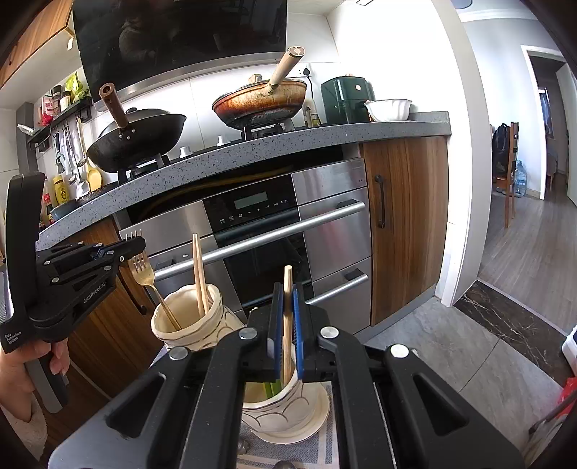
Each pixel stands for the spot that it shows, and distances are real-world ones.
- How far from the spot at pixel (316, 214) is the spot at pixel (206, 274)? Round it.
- The distance is about 28 cm.
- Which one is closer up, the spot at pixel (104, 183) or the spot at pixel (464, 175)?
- The spot at pixel (464, 175) is closest.
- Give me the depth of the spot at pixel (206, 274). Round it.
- Somewhere near 46 cm.
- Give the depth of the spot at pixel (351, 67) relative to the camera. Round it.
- That's 86 cm.
